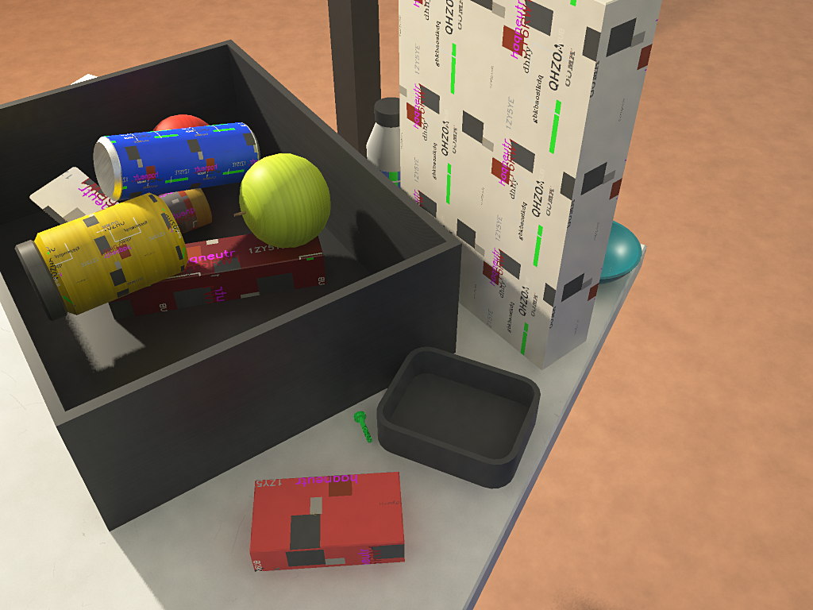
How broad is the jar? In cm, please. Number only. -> 6.9
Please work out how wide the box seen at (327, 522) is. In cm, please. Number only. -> 5.9
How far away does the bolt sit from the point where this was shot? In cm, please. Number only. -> 61.6
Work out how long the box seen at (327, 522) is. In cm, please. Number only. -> 10.0
